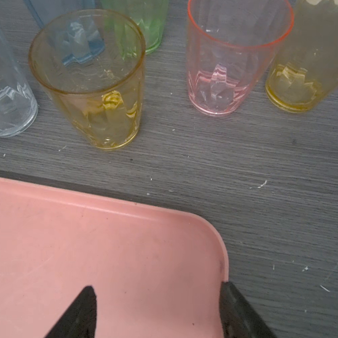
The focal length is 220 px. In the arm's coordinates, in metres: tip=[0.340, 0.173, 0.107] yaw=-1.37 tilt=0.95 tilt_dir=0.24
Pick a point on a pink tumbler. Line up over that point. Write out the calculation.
Pink tumbler: at (230, 47)
Where the gripper would land: (163, 290)
Error right in the image: about 0.054 m
Error up in the image: about 0.148 m
Image right, in the arm's axes = (cos(yaw), sin(yaw)) = (cos(-1.37), sin(-1.37)) = (0.199, -0.980)
Image up, in the arm's axes = (-sin(yaw), cos(yaw)) = (0.980, 0.199)
Move = error right * image right + error up * image up = 0.054 * (0.199, -0.980) + 0.148 * (0.980, 0.199) = (0.156, -0.023) m
Target = tip + move = (0.340, 0.173) + (0.156, -0.023) = (0.496, 0.150) m
Length of the move = sqrt(0.156^2 + (-0.023)^2) = 0.158 m
Lined up already (within 0.02 m)? 0.158 >= 0.02, so no
